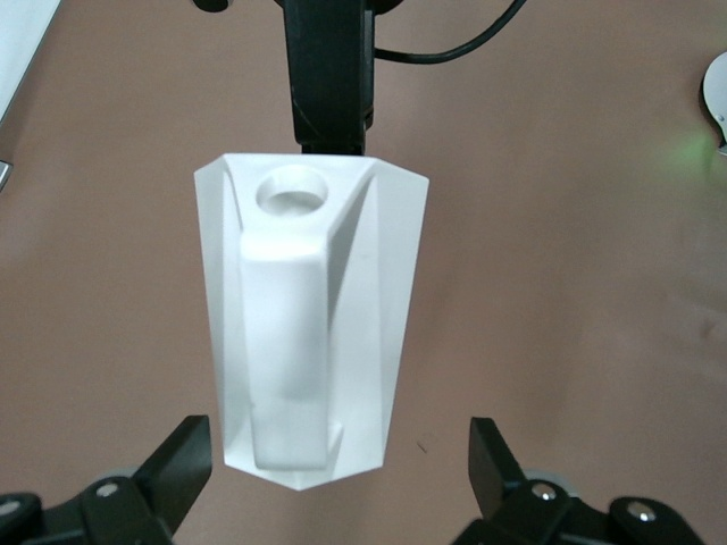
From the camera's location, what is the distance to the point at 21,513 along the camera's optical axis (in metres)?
0.094

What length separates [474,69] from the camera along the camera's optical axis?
651 millimetres

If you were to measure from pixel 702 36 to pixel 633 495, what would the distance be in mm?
705

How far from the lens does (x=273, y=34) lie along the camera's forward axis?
0.630 m

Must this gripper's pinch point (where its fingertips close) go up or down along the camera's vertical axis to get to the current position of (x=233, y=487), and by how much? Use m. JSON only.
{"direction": "down", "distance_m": 0.208}

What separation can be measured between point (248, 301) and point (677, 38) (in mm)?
845

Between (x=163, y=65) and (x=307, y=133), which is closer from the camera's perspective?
(x=307, y=133)

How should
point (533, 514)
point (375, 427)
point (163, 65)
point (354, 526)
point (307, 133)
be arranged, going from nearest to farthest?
point (533, 514) → point (375, 427) → point (307, 133) → point (354, 526) → point (163, 65)

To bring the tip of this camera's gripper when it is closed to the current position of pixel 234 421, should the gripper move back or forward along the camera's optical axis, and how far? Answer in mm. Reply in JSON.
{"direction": "forward", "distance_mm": 22}

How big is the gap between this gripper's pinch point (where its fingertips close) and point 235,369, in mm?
53

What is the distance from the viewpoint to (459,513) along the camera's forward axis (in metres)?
0.582

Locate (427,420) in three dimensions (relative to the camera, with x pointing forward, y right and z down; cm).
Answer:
(59.1, 8.1, 19.3)

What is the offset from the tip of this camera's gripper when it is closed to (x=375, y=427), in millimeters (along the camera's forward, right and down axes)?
(41, 14, 8)

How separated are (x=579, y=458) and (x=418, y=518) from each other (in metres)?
0.237

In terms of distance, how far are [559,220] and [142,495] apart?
63.9 cm

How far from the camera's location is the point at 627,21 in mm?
683

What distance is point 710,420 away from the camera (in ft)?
2.047

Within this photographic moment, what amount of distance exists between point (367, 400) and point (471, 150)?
520 mm

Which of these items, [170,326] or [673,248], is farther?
[673,248]

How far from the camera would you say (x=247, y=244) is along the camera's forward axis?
14.8cm

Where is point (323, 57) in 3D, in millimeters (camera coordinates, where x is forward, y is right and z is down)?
(216, -22, -108)

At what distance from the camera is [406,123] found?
2.074 feet

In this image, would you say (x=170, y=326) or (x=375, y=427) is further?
(x=170, y=326)

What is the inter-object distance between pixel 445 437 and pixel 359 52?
1.672 ft

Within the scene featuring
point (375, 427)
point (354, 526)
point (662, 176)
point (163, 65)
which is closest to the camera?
point (375, 427)

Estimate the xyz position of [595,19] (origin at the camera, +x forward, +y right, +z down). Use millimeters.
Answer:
(678, 355, -401)

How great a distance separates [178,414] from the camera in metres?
0.565
